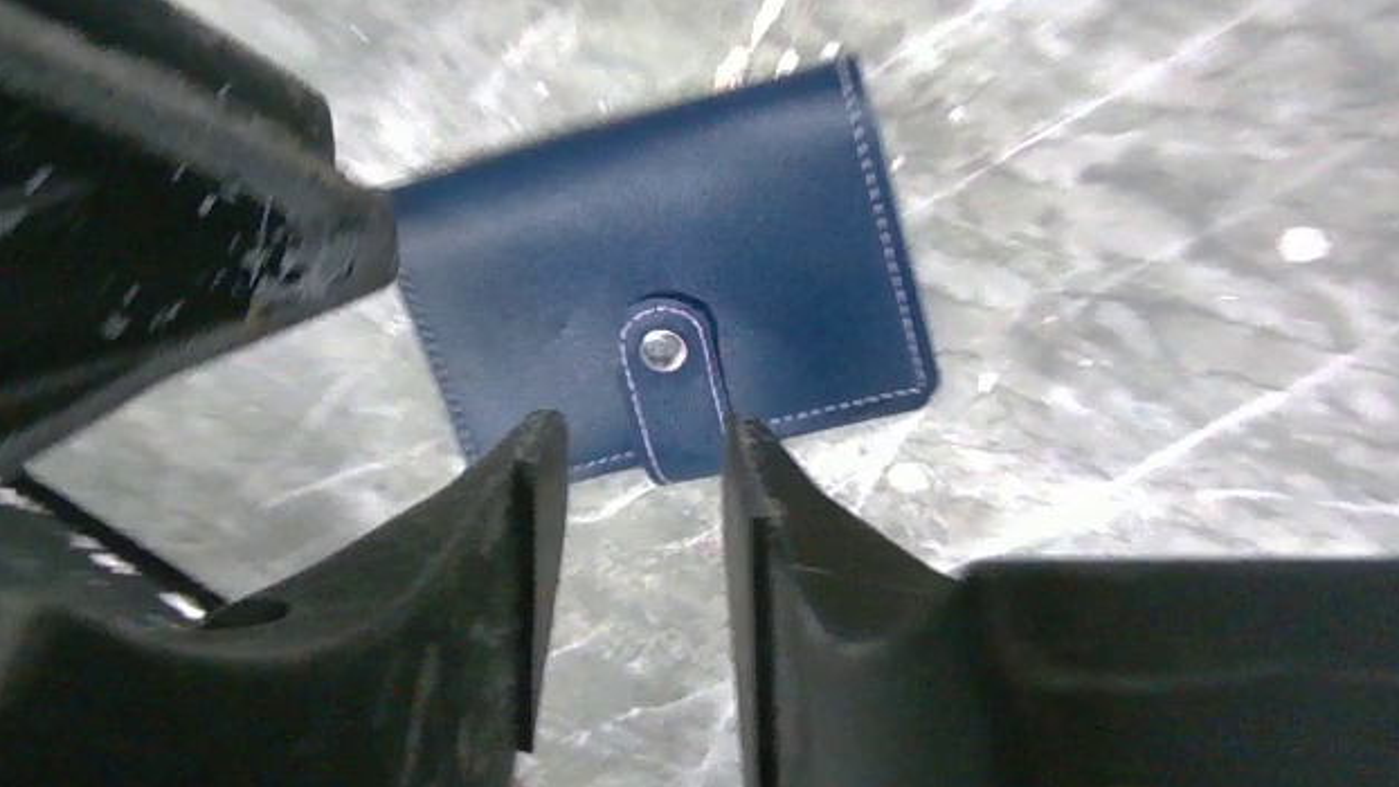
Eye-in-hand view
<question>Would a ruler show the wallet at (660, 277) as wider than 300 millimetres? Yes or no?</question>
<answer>no</answer>
